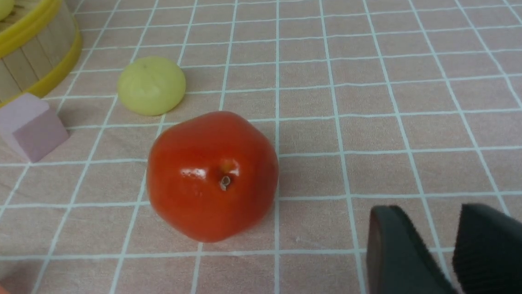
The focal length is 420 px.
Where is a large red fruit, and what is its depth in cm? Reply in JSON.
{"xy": [211, 179], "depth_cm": 21.7}
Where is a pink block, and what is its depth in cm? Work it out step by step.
Position in the image: (26, 121)
Edge pixels: (11, 101), (49, 152)
Span in the image = √((49 - 11)² + (152 - 101)²) = 64 px
Real span ≈ 4.7 cm
Depth = focal length × real span / span in the image = 420 × 4.7 / 64 = 30.8 cm
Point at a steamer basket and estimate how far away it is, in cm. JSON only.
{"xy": [21, 62], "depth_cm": 36.0}
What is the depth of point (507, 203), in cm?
27.3
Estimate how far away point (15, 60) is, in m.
0.35
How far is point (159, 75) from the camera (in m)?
0.34
